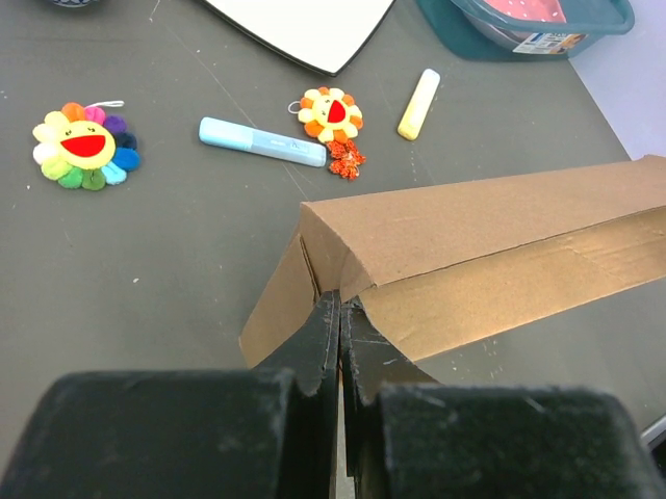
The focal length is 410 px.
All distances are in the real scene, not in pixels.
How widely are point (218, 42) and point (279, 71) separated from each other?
6.8 cm

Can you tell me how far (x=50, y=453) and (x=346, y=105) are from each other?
42.5 cm

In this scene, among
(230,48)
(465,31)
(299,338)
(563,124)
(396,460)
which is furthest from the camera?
(563,124)

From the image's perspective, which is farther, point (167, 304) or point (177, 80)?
point (177, 80)

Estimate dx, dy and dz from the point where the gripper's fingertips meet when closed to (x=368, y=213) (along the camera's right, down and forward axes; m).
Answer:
(0.011, -0.033, 0.007)

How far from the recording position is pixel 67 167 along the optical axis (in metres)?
0.30

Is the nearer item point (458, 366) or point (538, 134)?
point (458, 366)

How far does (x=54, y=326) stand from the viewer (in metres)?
0.28

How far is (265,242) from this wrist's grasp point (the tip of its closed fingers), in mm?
216

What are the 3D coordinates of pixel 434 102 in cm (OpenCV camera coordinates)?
(11.9, -18.3, 50.2)

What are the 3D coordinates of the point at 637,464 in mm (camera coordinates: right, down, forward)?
(22, 16, 30)

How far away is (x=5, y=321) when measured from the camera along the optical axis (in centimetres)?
26.8

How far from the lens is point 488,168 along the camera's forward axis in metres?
0.49

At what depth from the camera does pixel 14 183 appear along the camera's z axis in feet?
0.99

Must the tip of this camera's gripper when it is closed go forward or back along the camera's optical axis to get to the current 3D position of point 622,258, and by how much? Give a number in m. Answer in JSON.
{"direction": "forward", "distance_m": 0.078}

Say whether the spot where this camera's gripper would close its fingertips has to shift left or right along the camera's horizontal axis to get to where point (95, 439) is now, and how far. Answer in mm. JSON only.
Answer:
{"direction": "left", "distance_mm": 20}

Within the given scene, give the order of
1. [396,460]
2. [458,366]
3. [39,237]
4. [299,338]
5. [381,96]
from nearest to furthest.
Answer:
1. [396,460]
2. [299,338]
3. [39,237]
4. [458,366]
5. [381,96]

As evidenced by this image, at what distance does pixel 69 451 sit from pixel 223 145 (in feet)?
1.19

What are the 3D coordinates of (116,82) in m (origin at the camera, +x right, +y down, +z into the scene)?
(-0.199, -0.150, 0.361)

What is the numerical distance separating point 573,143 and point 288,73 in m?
0.42

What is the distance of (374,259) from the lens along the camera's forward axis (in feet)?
0.42

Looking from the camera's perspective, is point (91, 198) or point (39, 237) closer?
point (39, 237)

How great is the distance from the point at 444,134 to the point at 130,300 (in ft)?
1.25

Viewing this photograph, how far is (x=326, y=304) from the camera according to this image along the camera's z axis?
13.1cm

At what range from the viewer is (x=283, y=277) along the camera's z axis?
0.18 meters

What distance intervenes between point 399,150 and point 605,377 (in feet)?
1.09

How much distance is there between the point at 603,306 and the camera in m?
0.47
